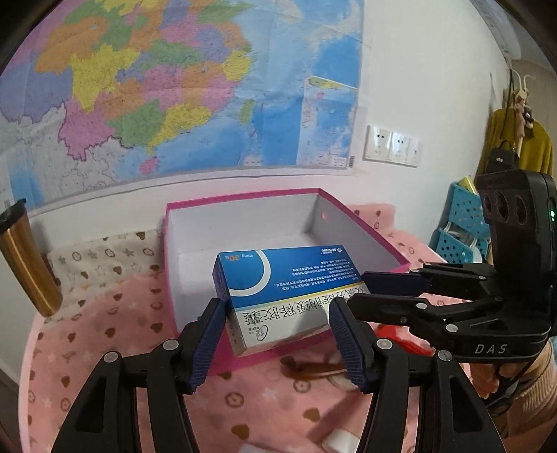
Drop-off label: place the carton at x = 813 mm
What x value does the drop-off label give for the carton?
The label gives an x value of 813 mm.

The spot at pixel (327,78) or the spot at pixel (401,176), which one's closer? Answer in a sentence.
For the spot at pixel (401,176) versus the spot at pixel (327,78), closer to the camera is the spot at pixel (327,78).

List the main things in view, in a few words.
Map, storage bin, box, gripper, patterned cloth, light switches

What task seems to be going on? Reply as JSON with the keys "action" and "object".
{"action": "moving into or out of a bin", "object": "blue and white box"}

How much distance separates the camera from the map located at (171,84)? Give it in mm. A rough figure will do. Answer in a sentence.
The map located at (171,84) sits 261 mm from the camera.

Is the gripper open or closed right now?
The gripper is partly open, with its fingers spread around a box.

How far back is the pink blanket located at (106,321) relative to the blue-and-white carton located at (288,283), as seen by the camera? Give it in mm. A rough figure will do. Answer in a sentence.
Along the viewing axis, the pink blanket located at (106,321) lies beyond the blue-and-white carton located at (288,283) by 96 mm.

